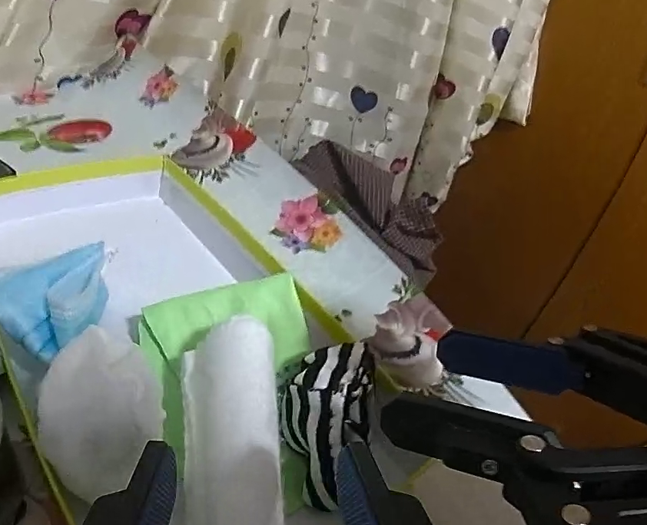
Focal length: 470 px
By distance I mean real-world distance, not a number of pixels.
The distance of the spot at x=524, y=90 from the spot at x=170, y=167 is about thirty-one inches.
From the lens, the spot at x=170, y=167 is about thirteen inches away.
From where the picture was taken, the spot at x=358, y=524 is about four inches away.
The distance from the camera to the spot at x=41, y=385 comes out to five inches.
Between the spot at x=524, y=90 and the spot at x=430, y=325, the one that lies farther from the camera is the spot at x=524, y=90.
